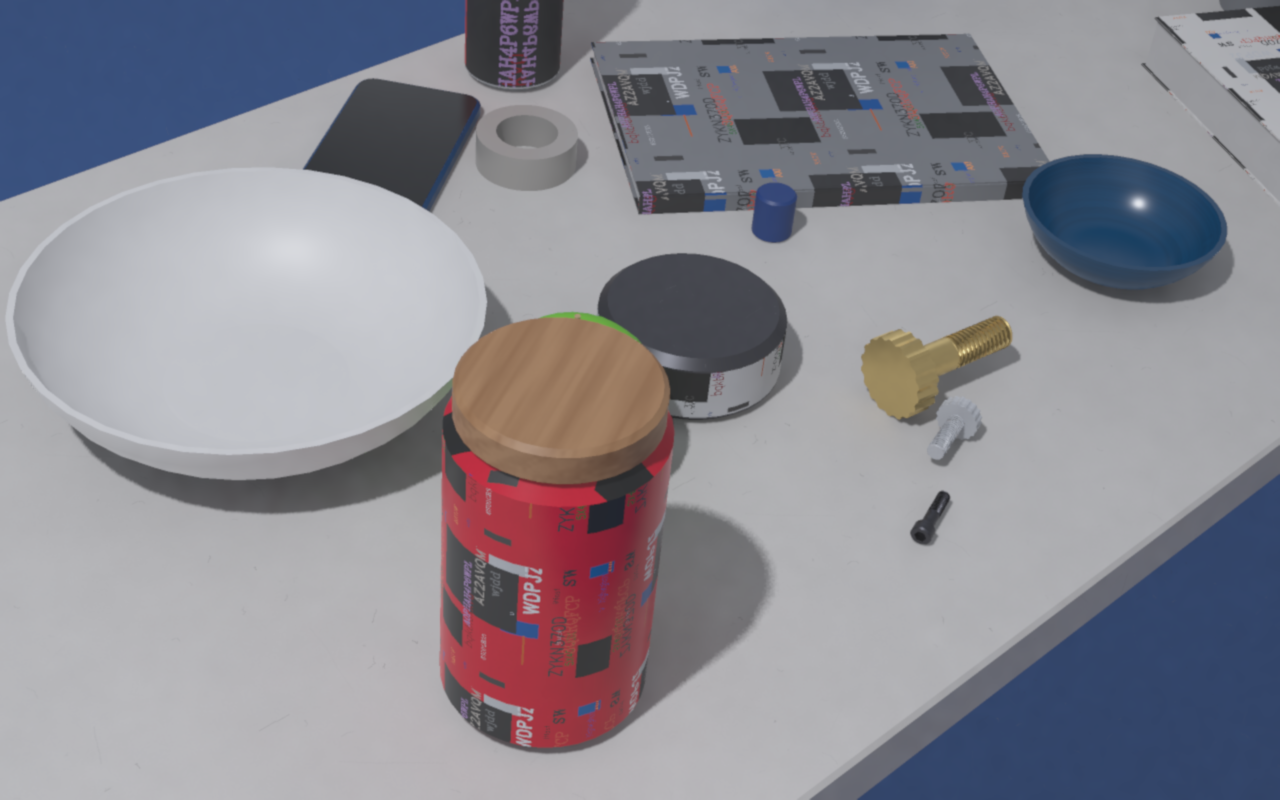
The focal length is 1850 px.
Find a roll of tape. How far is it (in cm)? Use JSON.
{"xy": [524, 162], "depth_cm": 93.1}
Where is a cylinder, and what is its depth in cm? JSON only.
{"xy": [774, 212], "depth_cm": 91.1}
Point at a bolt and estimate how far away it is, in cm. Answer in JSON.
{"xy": [930, 519], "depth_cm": 76.8}
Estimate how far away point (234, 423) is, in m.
0.785
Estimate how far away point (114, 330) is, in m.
0.813
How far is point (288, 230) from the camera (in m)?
0.857
